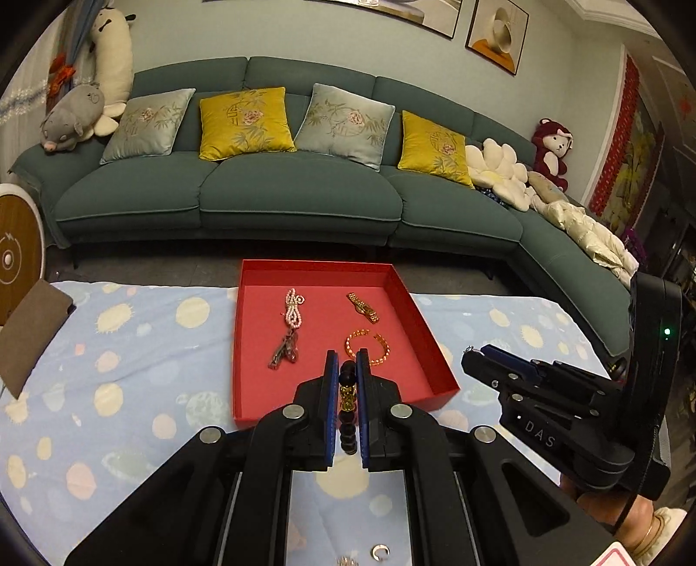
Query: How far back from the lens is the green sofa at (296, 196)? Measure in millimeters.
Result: Around 815 mm.
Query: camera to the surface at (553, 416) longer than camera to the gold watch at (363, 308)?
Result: No.
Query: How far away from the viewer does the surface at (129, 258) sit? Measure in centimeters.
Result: The surface at (129, 258) sits about 90.3 cm away.
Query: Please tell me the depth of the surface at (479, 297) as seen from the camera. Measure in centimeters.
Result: 51.0 cm from the camera.
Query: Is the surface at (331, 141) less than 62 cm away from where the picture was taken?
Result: No.
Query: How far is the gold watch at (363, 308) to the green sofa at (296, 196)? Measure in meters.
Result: I'd say 0.561 m.
